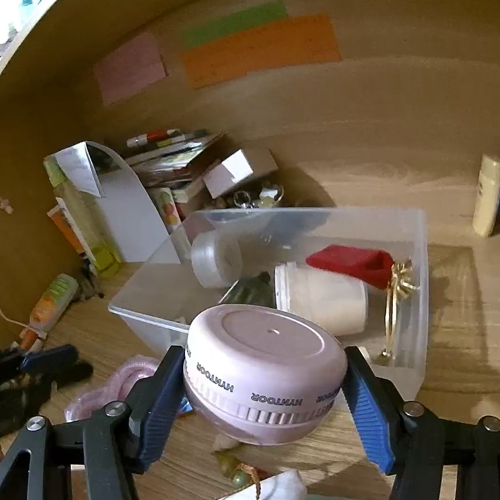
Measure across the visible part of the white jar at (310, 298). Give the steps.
True size ≈ 7.1 cm
Edge pixels: (274, 290), (368, 312)
Size in pixels = sqrt((368 - 274)^2 + (312 - 290)^2) = 97 px
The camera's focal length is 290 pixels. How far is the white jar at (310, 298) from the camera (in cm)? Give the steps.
Depth = focal length * true size / size in pixels = 290 * 7.1 / 97 = 21.2 cm
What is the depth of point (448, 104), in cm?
23.4
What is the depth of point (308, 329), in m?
0.12
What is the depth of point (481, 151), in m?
0.25
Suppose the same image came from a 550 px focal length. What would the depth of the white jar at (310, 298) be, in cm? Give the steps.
Depth = focal length * true size / size in pixels = 550 * 7.1 / 97 = 40.3 cm
